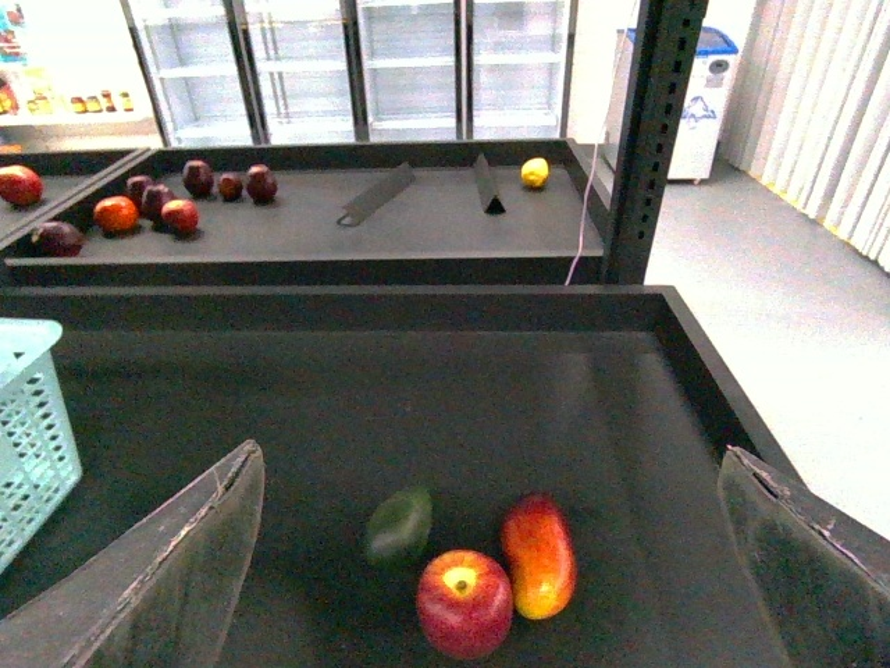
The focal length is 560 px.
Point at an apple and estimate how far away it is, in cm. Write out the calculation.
Pixel: (465, 594)
Endpoints: (416, 604), (512, 604)
Size in pixels = 512 - 416 = 96 px
Real size ~ 7.8 cm
Distance = focal length * real size / size in pixels = 560 * 7.8 / 96 = 45.5 cm
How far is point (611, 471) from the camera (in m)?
0.626
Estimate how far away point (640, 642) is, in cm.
45.9
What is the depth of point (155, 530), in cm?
7.4
